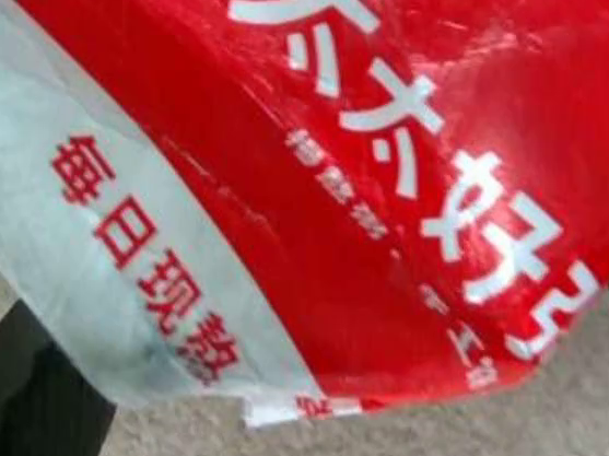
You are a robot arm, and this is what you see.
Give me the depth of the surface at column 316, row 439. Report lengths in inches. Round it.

Around 6 inches.

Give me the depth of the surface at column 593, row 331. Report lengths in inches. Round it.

Around 5 inches.

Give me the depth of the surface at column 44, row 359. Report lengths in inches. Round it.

Around 3 inches.

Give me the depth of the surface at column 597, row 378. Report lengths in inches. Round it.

Around 5 inches.

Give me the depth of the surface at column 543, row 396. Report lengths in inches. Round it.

Around 5 inches.

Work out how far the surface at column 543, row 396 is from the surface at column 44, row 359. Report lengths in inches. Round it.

About 4 inches apart.

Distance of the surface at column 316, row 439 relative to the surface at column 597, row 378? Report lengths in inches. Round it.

I get 3 inches.

